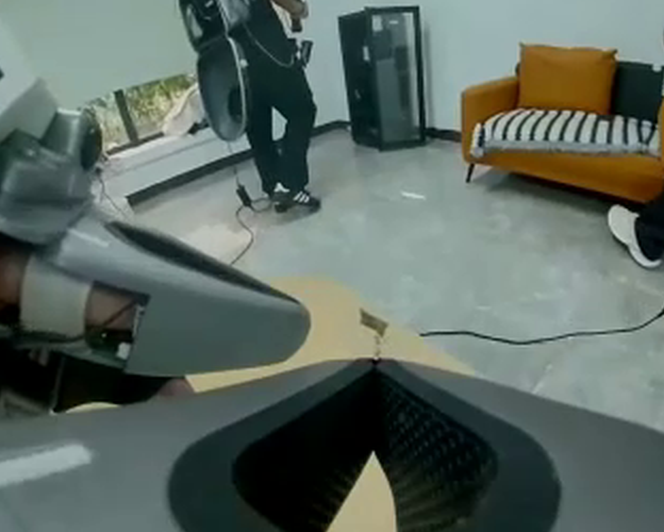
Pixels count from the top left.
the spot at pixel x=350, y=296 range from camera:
0.46 m
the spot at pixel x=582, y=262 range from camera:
0.97 m
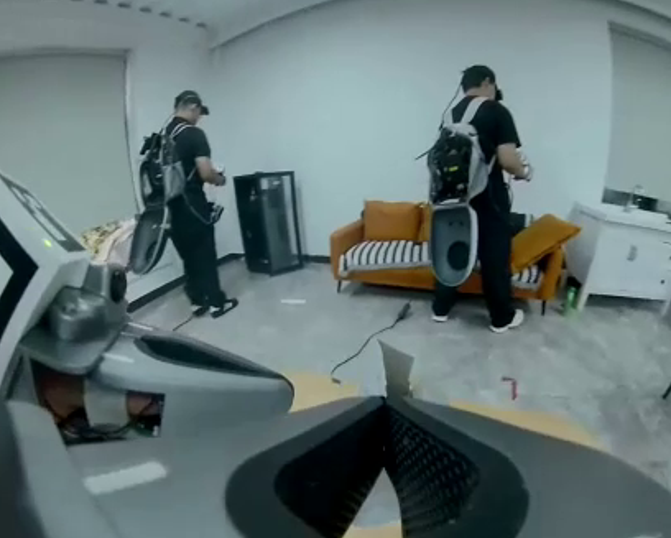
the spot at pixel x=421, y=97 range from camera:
1.76 m
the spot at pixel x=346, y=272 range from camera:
1.90 m
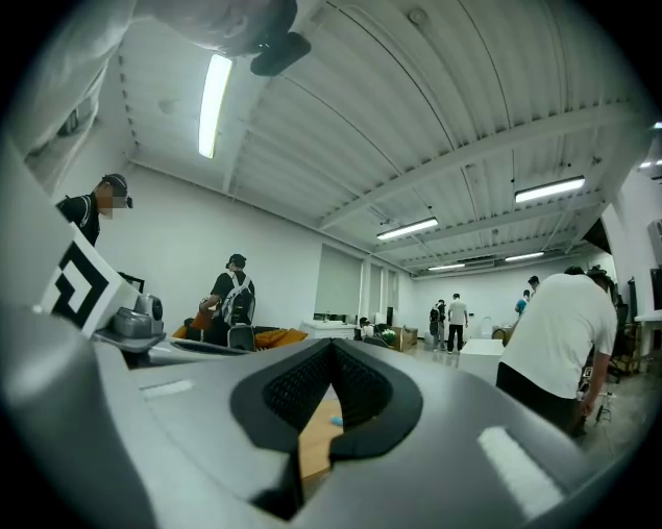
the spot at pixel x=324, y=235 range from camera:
3.56 m
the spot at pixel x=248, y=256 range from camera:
2.47 m
